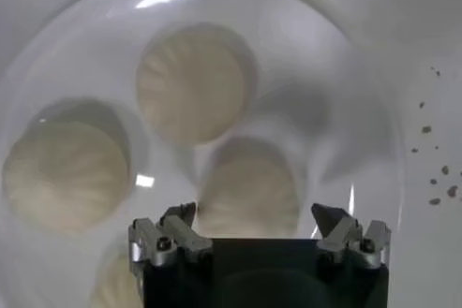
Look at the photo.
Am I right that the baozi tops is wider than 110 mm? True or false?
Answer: False
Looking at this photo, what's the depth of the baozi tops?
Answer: 237 mm
